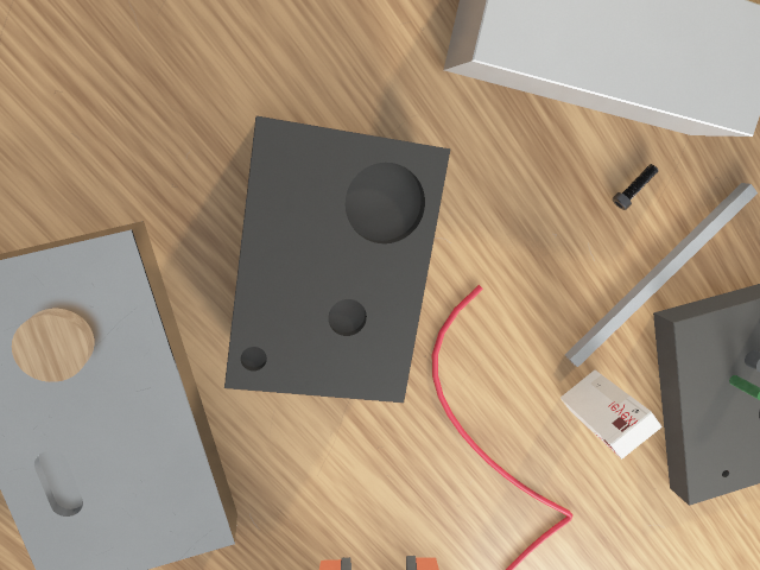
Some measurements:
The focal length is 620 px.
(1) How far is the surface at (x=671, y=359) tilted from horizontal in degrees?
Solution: 88 degrees.
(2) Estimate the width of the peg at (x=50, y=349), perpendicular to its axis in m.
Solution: 0.039 m.
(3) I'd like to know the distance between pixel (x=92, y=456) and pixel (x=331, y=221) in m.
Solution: 0.208 m.
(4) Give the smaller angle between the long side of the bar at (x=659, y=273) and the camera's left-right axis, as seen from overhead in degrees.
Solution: 44 degrees.
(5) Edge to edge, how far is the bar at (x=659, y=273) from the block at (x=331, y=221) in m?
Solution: 0.135 m.
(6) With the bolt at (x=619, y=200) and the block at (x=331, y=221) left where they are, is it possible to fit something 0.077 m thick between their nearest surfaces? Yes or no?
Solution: Yes.
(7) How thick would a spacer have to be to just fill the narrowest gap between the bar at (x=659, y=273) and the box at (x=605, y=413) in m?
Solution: 0.016 m.
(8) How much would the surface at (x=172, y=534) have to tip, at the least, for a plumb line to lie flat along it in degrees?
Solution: 90 degrees.
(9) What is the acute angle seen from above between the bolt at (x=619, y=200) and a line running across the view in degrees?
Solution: 46 degrees.
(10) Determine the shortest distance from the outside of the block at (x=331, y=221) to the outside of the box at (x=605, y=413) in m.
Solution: 0.140 m.
